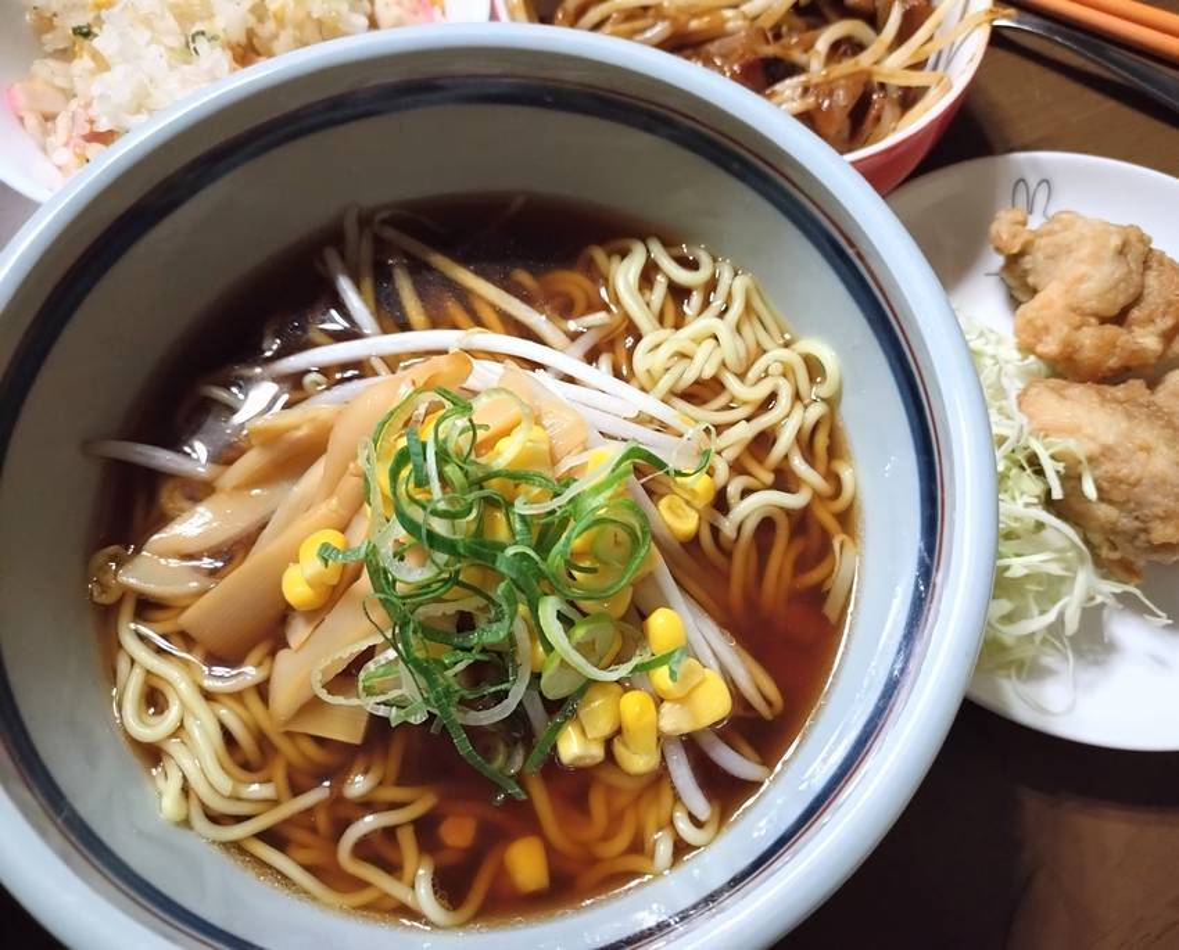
Operator: what is distance of the red bowl seen at (931, 124) to the camera
(in cm) Leave out the unit.
Robot: 40.2
